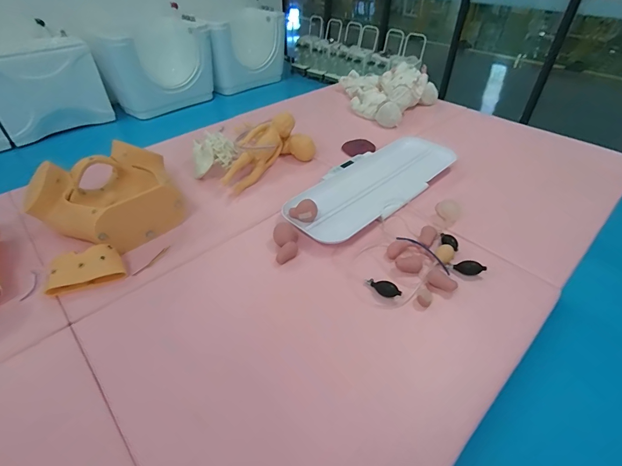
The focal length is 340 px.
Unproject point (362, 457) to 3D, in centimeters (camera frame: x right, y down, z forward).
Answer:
(10.3, 44.9, 67.7)

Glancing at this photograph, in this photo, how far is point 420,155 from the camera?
4.400ft

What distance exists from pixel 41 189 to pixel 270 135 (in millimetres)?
759

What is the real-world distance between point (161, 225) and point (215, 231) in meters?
0.16

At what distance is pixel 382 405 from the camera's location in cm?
74.1

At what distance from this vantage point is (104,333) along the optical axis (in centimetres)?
83.4

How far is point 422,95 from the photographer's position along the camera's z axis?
1.77 metres

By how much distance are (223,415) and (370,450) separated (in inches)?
13.50

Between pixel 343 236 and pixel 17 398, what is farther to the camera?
pixel 343 236

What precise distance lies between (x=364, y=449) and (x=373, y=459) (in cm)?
2.6

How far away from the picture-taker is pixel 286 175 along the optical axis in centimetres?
131.9

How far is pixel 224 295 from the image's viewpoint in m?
0.94

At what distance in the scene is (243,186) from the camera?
1.25m

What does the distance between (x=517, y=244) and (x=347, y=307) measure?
0.56m

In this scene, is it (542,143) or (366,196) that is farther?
(542,143)

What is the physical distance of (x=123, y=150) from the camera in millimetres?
1138

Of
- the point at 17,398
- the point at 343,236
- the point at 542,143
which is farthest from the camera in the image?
the point at 542,143

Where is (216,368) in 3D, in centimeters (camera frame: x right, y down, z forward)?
(-23.8, 34.4, 85.8)

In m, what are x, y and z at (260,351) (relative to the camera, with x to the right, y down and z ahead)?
(-0.132, 0.309, 0.883)

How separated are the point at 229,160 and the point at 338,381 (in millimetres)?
879

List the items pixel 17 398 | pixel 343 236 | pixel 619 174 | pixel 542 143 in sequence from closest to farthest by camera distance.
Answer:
pixel 17 398 < pixel 343 236 < pixel 619 174 < pixel 542 143

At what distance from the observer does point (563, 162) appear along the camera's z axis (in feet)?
4.73

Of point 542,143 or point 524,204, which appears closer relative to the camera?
point 524,204
